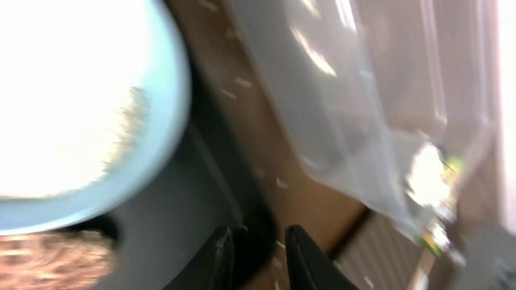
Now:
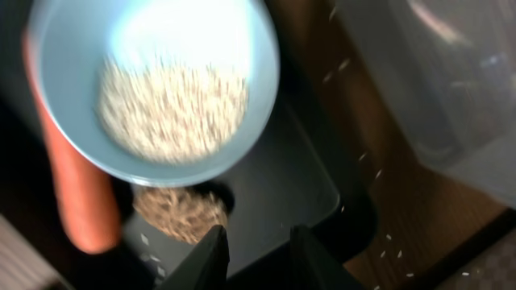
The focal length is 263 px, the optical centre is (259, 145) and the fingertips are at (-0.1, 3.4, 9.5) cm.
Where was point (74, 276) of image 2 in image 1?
out of view
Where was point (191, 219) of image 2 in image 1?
[63, 268]
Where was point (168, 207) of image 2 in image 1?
[26, 259]
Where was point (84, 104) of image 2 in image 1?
out of view
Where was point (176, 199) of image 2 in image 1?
[38, 245]
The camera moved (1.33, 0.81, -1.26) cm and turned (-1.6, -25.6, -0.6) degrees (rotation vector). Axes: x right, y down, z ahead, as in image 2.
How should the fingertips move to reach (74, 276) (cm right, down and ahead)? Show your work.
Match in image 1: out of view, so can't triangulate
Depth by eye ≈ 17.2 cm
Right of the camera ≈ -12.3 cm
Down from the camera ≈ 8.7 cm
From the fingertips = (right, down, depth) − fingertips = (-12.3, 8.7, 17.2) − (-0.1, 3.4, 9.5) = (-12.2, 5.3, 7.7) cm
Would closing now pinch that exact spot? no
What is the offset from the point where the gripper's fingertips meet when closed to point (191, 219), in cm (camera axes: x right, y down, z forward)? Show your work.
Match in image 1: (63, 268)
Lens distortion: small
With the camera's turn undone = (63, 268) rotated by (1.6, 25.6, 0.6) degrees = (208, 237)
Disparity in y = 237 − 219 = 18 px
Pixels from centre = 237 − 145 = 92 px
Depth = (focal length × move down − pixels from centre × move ahead) ÷ disparity = (263 × 0.81 − 92 × (-1.26)) ÷ 18 = (213.03 − (-115.92)) ÷ 18 = 328.95 ÷ 18 = 18.3 cm
Right of the camera = (x − centre x) × depth ÷ focal length = (191 − 259) × 18.3 ÷ 263 = -4.7 cm
Down from the camera = (y − centre y) × depth ÷ focal length = (219 − 145) × 18.3 ÷ 263 = 5.1 cm
From the fingertips = (right, down, depth) − fingertips = (-4.7, 5.1, 18.3) − (-0.1, 3.4, 9.5) = (-4.6, 1.7, 8.8) cm
Would closing now pinch that exact spot? no
